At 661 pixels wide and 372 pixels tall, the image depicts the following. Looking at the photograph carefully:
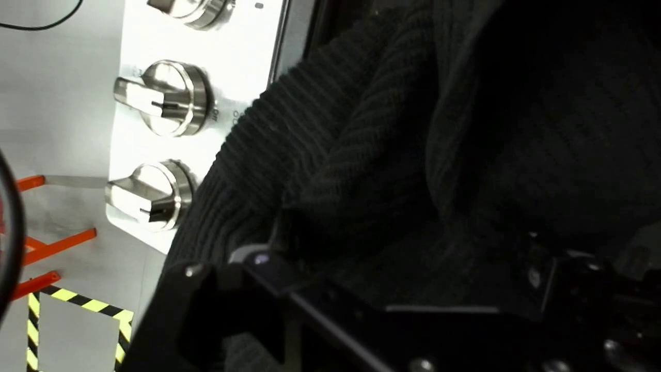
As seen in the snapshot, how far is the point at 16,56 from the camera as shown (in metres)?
1.375

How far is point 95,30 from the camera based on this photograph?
129.9 centimetres

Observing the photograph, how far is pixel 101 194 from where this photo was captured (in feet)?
4.723

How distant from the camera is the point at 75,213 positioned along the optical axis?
4.871 feet

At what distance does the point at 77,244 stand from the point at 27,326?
25.46 inches

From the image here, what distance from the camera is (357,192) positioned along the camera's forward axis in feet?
0.482

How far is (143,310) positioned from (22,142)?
0.799 meters

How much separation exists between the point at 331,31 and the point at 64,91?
1.520 meters

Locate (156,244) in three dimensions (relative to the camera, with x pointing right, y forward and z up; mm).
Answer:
(-136, 296, -45)

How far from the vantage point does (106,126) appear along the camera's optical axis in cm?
137.1

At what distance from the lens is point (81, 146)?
1410mm

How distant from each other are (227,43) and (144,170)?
4.12 inches

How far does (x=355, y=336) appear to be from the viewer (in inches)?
3.06

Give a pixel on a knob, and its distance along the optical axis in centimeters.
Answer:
(172,98), 22.5 centimeters

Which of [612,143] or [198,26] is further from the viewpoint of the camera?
[198,26]

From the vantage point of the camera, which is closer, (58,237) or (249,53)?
(249,53)

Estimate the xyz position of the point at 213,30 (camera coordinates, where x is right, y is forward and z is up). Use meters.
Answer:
(-0.075, 0.242, 0.100)

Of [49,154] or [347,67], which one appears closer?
[347,67]
